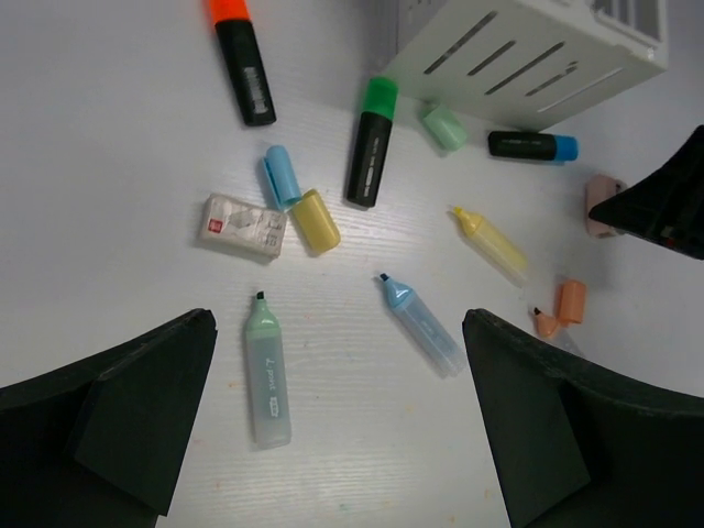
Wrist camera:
How far are the tips of the gripper jaws from the yellow stub at (311, 213)? Answer: 0.168 m.
How far are the tips of the gripper jaws from the white eraser at (235, 222)? Answer: 0.160 m.
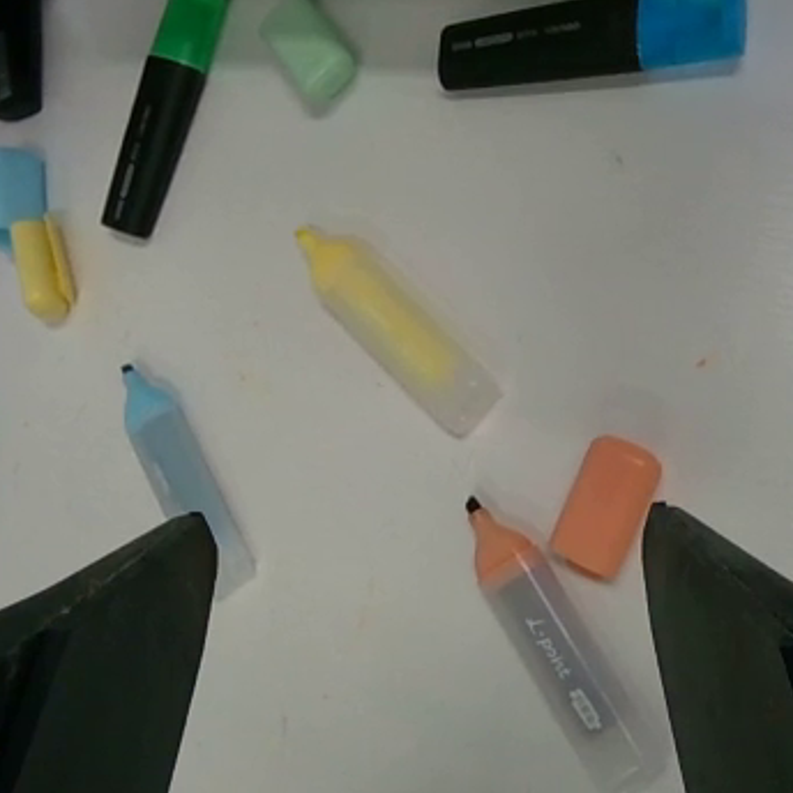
How far are the tips of the gripper jaws from the blue-capped marker at (676, 24)? Answer: 0.210 m.
How far are the tips of the gripper jaws from the yellow highlighter at (353, 280)? Answer: 0.193 m.
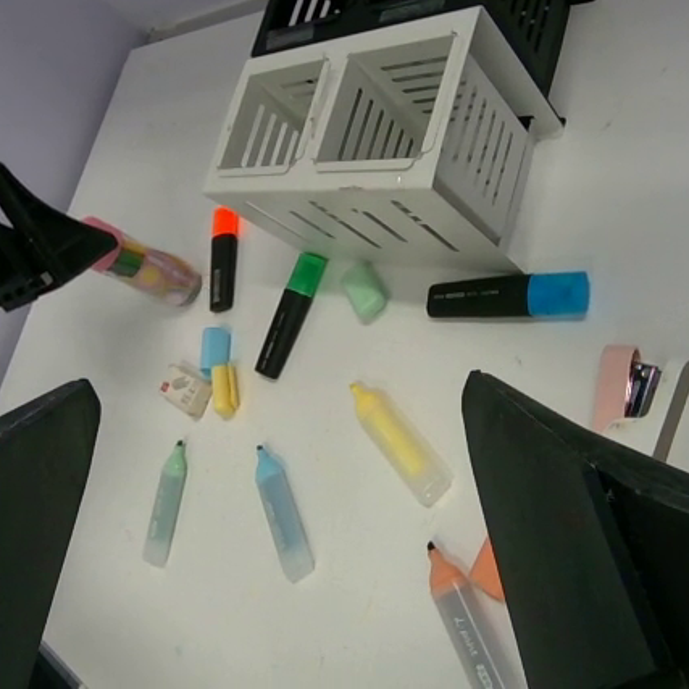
How far are the tips of the gripper jaws from the yellow highlighter at (412, 455)? Answer: 0.281 m.
How far are the tips of the gripper jaws from the blue-capped black marker at (559, 294)? Answer: 0.278 m.
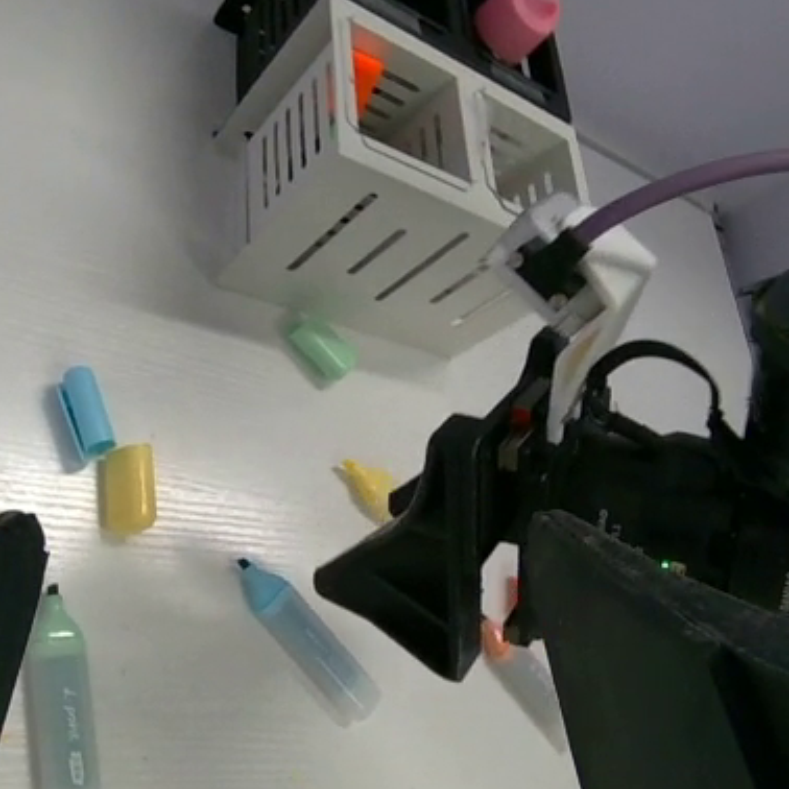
How far are the tips of the gripper jaws from the organizer at (376, 207)? Answer: 0.293 m.
